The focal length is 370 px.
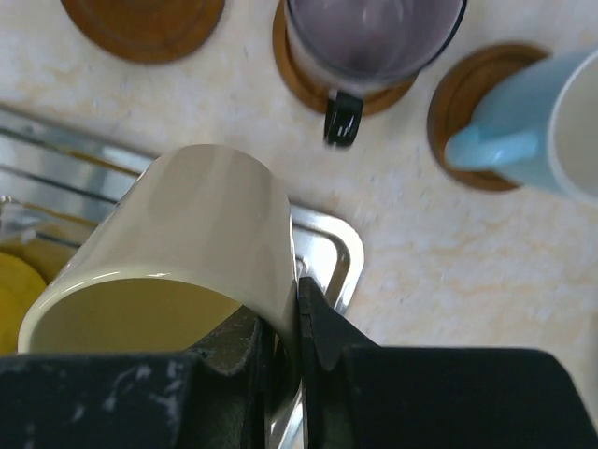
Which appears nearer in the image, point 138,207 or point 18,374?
point 18,374

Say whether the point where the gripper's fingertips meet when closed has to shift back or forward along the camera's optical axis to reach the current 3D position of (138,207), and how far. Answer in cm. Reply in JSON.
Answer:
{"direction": "back", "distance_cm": 3.7}

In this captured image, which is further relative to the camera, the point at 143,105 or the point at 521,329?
the point at 521,329

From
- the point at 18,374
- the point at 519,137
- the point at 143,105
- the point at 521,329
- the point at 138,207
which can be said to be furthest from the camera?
the point at 521,329

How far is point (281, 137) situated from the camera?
10.91 inches

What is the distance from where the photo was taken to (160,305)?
0.474 ft

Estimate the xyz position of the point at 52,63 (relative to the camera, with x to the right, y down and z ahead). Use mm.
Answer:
(-174, -116, 256)

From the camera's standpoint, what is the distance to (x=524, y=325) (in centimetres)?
32.9

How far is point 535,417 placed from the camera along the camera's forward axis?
30 millimetres

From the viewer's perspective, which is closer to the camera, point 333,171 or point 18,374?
point 18,374

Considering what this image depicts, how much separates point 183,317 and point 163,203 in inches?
2.24

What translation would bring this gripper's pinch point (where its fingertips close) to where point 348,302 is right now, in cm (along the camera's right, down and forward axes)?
(4.5, 4.2, 15.6)

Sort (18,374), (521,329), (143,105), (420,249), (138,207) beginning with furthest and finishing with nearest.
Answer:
(521,329), (420,249), (143,105), (138,207), (18,374)

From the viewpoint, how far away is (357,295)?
0.313 metres

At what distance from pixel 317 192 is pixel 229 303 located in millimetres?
155

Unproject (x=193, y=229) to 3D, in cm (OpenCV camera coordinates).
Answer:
(-2.9, 0.1, 10.2)

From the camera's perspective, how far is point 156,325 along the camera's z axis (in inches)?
5.57

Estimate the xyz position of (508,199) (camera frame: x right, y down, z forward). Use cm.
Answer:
(17.2, -2.3, 29.9)

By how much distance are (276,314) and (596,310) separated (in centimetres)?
36.7

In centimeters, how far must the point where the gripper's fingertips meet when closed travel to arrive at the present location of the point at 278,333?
6.5

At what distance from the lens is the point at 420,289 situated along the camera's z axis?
1.033 ft

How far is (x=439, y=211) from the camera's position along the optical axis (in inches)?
11.74

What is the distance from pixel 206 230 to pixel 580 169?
242mm

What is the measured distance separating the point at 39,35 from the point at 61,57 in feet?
0.061

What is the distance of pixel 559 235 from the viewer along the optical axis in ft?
1.013

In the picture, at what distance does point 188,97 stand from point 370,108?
13.3 cm

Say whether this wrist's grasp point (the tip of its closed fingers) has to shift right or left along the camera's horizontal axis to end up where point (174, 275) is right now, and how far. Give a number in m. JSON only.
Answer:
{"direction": "left", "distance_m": 0.026}
